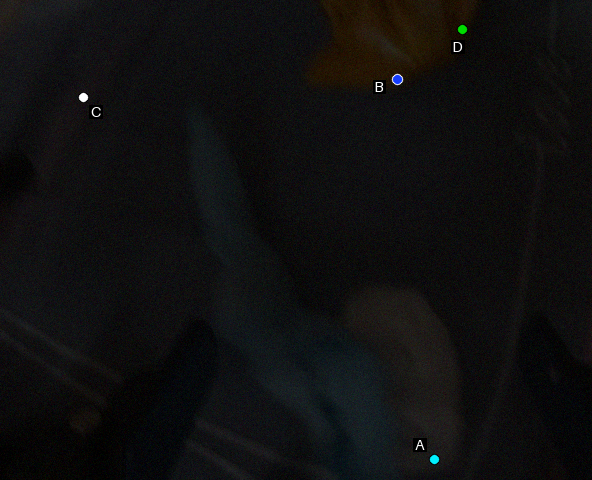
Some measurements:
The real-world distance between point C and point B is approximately 9.4 in.
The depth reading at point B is 8.5 in.
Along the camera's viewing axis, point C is 12.5 in out.
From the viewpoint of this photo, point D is 7.6 in away.
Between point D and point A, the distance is 7.4 in.
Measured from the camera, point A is 5.7 in away.
